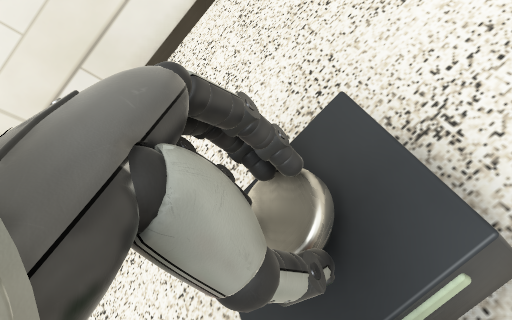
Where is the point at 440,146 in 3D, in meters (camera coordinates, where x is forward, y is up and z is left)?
(0.230, 0.008, -0.111)

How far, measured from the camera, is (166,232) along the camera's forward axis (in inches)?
3.03

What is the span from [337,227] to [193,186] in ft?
0.39

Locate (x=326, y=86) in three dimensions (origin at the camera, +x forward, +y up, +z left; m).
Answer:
(0.311, 0.060, -0.057)

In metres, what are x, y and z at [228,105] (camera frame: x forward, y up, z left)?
(0.136, 0.019, 0.010)

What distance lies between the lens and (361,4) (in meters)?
0.32

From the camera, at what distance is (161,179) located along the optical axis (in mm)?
77

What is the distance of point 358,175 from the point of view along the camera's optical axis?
187 millimetres

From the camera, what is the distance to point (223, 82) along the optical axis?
0.41 m

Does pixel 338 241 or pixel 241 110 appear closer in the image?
pixel 241 110

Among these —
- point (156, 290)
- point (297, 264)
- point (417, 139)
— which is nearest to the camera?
point (297, 264)

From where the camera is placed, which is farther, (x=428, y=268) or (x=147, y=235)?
(x=428, y=268)

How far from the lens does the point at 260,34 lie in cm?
40.3

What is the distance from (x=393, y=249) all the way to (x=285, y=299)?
7.1 cm

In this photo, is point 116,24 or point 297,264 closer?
point 297,264

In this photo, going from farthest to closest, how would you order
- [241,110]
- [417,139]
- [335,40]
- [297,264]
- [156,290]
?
[156,290]
[335,40]
[417,139]
[241,110]
[297,264]

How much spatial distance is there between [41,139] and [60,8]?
47.8cm

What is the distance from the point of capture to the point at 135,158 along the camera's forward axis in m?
0.08

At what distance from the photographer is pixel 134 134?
0.08 m

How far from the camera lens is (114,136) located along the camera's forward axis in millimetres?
74

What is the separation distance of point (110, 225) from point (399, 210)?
0.13 m

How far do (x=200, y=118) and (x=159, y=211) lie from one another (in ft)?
0.20

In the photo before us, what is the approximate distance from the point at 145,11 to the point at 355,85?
0.33m
